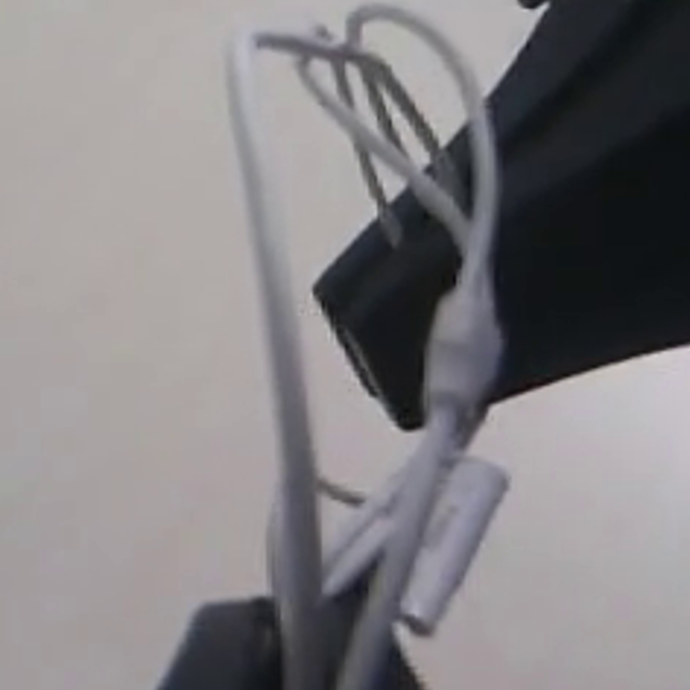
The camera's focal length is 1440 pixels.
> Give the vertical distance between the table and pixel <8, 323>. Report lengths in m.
Its height is 0.000 meters.
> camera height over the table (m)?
It's 0.456 meters up.
